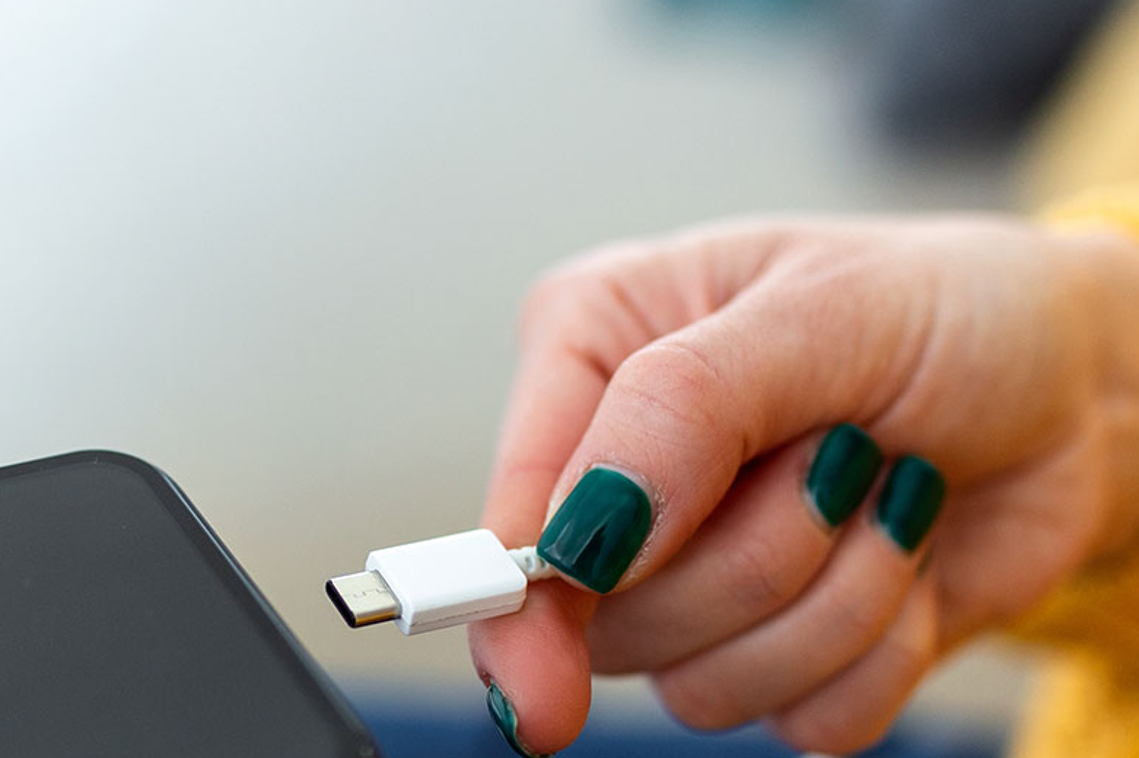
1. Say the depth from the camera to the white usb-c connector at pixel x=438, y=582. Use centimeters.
35.1 cm.
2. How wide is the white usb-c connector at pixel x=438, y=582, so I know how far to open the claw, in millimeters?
12 mm.
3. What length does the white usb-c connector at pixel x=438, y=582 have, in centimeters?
3.0 cm.
